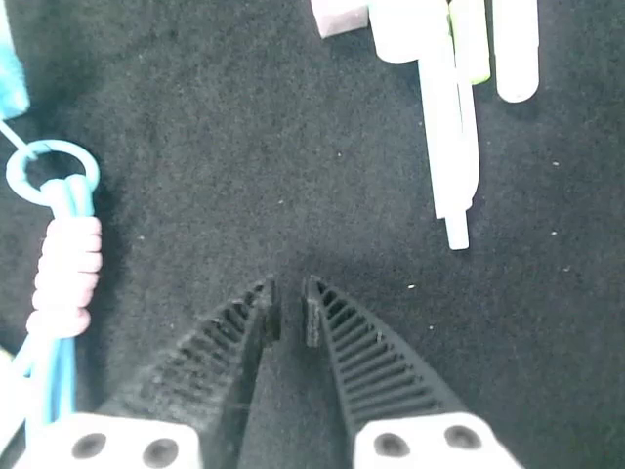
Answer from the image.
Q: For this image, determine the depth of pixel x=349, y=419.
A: Approximately 3.3 inches.
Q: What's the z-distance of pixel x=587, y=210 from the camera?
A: The depth is 5.7 inches.
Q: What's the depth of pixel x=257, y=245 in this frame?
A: 5.6 inches.
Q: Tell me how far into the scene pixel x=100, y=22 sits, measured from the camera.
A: It's 5.5 inches away.
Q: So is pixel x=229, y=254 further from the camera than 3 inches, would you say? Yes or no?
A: Yes.
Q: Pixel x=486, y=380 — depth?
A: 5.5 inches or so.
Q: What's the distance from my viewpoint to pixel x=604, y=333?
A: 5.6 inches, roughly.
